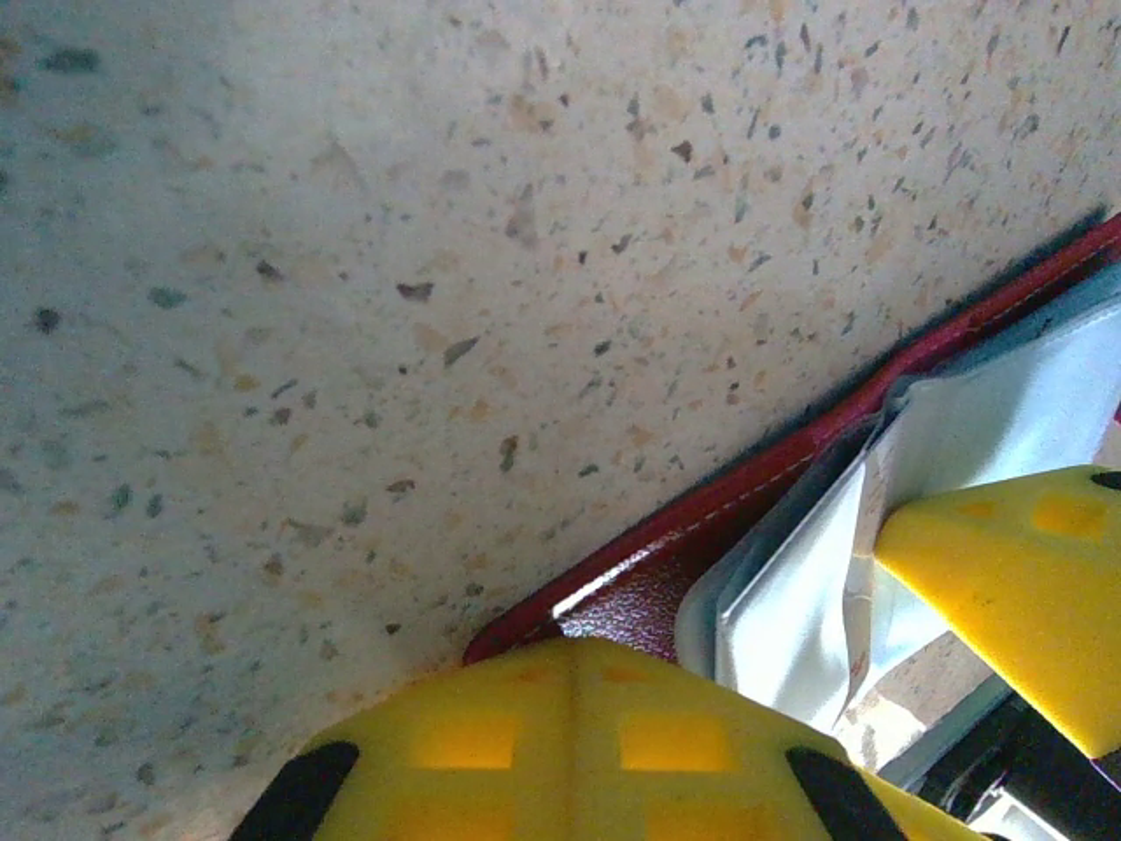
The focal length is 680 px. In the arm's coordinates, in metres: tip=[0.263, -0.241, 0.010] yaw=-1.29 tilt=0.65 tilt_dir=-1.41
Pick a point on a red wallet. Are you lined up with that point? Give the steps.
Red wallet: at (624, 594)
Spot straight below the gripper: (557, 656)
Offset right in the image ≈ 0.009 m
Offset up in the image ≈ 0.010 m
Image right, in the arm's axes = (cos(yaw), sin(yaw)) = (cos(-1.29), sin(-1.29)) = (0.277, -0.961)
Image up, in the arm's axes = (-sin(yaw), cos(yaw)) = (0.961, 0.277)
Move = offset right × image right + offset up × image up = 0.009 × (0.277, -0.961) + 0.010 × (0.961, 0.277) = (0.012, -0.006) m
Target = tip + move = (0.263, -0.241) + (0.012, -0.006) = (0.275, -0.247) m
Distance to move = √(0.012² + (-0.006)²) = 0.013 m
Lined up (within 0.02 m)? 0.013 < 0.02, so yes
